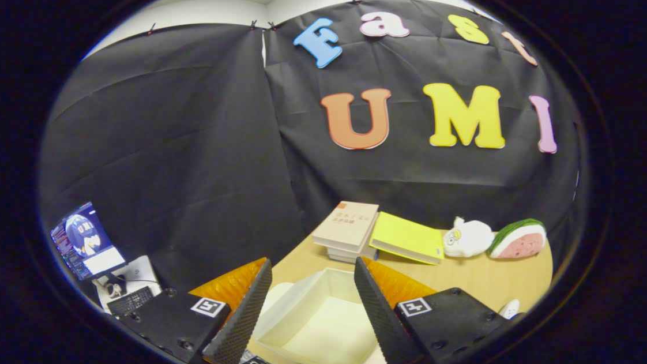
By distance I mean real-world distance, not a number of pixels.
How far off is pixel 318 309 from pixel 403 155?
0.731 meters

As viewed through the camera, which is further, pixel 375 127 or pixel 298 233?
pixel 298 233

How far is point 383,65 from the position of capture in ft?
2.148

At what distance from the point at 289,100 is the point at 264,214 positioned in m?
0.711

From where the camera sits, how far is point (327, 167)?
0.951 meters

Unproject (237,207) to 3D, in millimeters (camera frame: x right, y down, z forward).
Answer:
(-412, 139, 818)

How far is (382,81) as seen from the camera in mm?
686

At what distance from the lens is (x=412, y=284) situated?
0.091 m

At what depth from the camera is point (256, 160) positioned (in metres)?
0.888

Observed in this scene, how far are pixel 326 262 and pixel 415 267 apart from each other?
30.4 centimetres

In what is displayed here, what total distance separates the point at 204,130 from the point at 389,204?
0.940m

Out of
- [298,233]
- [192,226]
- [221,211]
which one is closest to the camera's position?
[192,226]

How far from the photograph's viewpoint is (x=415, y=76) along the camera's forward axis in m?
0.602

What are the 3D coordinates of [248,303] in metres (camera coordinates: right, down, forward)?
(-0.042, 0.080, 0.077)

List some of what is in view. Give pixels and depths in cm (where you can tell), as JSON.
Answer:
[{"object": "monitor", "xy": [85, 242]}, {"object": "white storage box", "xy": [322, 318], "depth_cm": 34.3}, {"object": "white plush toy", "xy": [467, 237], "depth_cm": 44.4}, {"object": "watermelon plush", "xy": [519, 240]}, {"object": "yellow folder", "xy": [407, 239], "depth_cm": 51.9}, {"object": "wooden table", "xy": [477, 278]}]

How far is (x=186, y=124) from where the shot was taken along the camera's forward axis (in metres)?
0.601

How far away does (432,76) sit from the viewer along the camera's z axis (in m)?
0.561

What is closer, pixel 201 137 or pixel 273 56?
pixel 201 137
